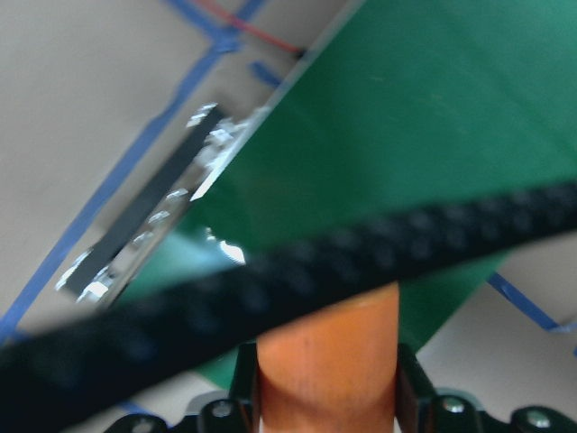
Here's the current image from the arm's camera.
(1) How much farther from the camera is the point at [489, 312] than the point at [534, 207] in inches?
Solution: About 3.8 inches
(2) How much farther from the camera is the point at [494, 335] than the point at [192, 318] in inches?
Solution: About 7.6 inches
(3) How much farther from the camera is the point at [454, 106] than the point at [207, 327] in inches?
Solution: About 3.1 inches
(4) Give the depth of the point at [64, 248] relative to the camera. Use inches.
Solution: About 11.0 inches
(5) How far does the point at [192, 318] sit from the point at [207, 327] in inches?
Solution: About 0.2 inches
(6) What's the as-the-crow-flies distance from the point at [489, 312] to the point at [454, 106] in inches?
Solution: About 7.1 inches
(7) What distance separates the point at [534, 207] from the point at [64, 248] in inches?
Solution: About 11.3 inches
